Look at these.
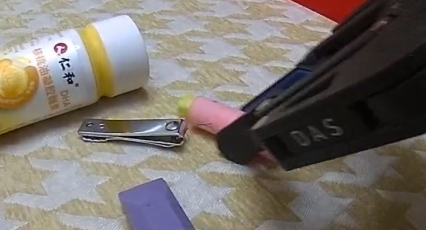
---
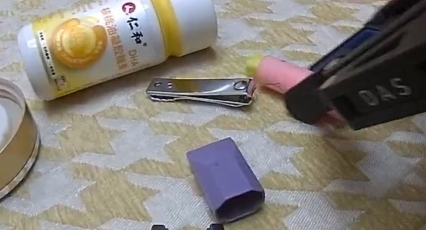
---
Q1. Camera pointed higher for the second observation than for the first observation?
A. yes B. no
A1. B.

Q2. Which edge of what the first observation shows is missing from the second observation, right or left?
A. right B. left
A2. A.

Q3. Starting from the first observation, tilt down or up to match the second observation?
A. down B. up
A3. A.

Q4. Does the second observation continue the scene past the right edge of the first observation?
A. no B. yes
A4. A.

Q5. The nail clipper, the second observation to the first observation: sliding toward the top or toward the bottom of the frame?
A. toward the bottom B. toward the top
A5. A.

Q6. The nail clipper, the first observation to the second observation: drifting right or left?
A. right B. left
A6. A.

